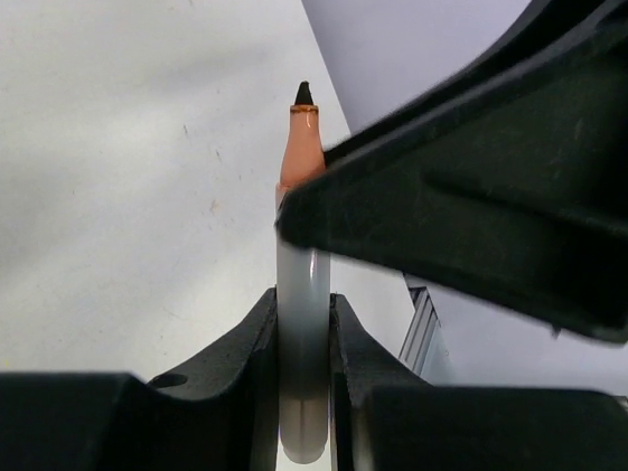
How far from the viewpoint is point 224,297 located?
14.13 inches

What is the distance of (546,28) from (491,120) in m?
0.053

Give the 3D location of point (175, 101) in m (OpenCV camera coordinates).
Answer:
(-0.108, -0.105, 0.348)

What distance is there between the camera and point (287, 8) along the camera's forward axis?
51.8 cm

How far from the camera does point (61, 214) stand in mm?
259

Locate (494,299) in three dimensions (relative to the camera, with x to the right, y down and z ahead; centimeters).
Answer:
(4.1, 1.5, 9.9)

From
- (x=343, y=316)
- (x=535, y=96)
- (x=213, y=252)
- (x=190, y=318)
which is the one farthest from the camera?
(x=213, y=252)

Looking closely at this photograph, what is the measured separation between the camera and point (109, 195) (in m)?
0.287

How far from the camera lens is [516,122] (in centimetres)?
9.4

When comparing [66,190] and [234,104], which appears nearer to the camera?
[66,190]

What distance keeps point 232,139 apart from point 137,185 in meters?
0.117

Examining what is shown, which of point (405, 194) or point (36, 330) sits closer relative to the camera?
point (405, 194)

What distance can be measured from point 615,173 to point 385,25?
552 mm

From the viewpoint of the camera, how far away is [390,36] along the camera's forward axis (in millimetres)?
584

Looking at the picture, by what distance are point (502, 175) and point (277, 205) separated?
0.175 ft

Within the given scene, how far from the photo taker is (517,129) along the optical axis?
3.70 inches

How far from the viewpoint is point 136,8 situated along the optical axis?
330 mm
